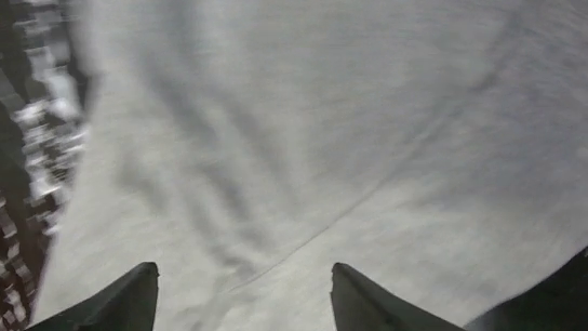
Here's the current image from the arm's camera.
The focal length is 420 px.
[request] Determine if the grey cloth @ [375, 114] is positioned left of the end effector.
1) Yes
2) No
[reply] 2
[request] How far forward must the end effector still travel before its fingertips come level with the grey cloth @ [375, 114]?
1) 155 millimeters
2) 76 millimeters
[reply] 2
